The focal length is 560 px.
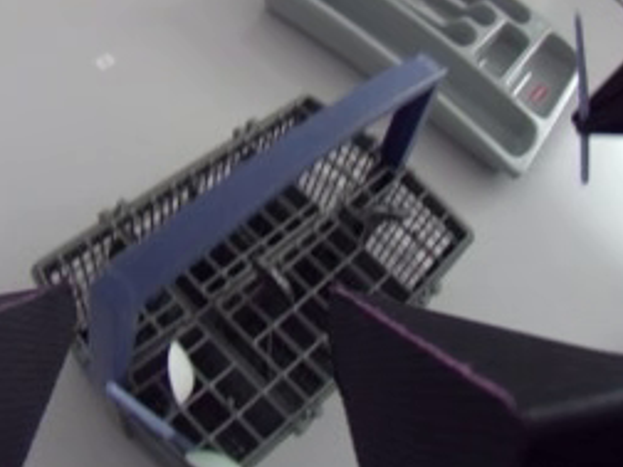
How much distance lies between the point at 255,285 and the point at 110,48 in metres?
0.36

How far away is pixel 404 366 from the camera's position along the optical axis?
0.247 feet

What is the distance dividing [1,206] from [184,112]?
18.7cm

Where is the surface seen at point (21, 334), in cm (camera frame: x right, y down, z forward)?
(-4.6, 1.8, 8.1)

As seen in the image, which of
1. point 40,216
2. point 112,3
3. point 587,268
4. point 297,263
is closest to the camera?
point 297,263

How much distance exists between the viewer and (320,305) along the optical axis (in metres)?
0.29

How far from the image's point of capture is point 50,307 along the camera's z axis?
0.305 feet

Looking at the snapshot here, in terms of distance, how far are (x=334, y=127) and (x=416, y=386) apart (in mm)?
165

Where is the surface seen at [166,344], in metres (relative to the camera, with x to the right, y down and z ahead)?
(-0.068, 0.055, 0.260)

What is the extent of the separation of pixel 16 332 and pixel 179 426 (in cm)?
18.3

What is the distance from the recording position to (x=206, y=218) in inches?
7.55

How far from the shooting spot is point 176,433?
0.790 feet

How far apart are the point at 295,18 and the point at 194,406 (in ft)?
1.49

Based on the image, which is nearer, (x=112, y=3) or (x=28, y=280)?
(x=28, y=280)

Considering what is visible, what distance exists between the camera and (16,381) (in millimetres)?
79

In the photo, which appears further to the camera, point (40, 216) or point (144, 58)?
point (144, 58)

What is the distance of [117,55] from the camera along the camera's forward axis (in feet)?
1.68

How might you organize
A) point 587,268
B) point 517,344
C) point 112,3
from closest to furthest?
point 517,344 → point 587,268 → point 112,3

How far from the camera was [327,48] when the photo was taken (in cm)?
57.9

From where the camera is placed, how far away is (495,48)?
0.64 meters

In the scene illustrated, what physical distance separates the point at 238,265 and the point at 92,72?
314 mm

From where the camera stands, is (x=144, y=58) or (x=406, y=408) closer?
(x=406, y=408)

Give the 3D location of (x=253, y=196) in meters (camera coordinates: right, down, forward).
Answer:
(-0.021, -0.013, 0.199)
